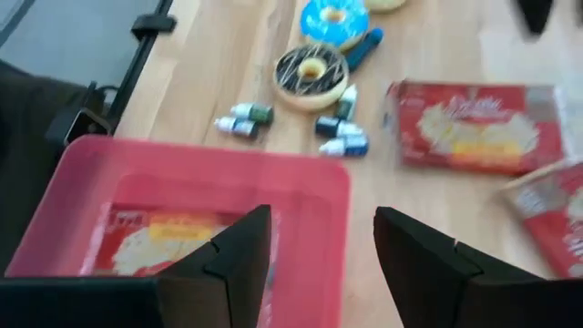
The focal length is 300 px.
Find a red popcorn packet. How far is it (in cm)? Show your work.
Position in the image: (480, 128)
Edges: (398, 125), (561, 131)
Size in the image = sqrt((561 - 398)^2 + (131 - 125)^2) = 163 px
True size ≈ 15.9 cm
Depth = focal length * true size / size in the image = 300 * 15.9 / 163 = 29.3 cm
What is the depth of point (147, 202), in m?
0.303
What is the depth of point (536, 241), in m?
0.260
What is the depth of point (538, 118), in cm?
29.4
